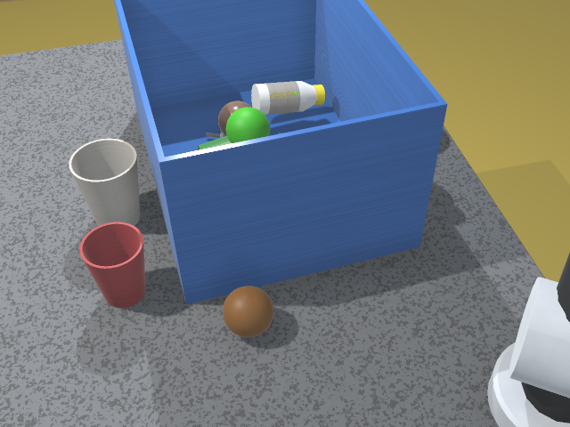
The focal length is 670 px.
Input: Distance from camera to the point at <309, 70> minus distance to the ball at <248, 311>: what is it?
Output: ~38.1 centimetres
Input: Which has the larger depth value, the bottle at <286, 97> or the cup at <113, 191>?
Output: the bottle
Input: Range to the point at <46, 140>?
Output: ~101.4 centimetres
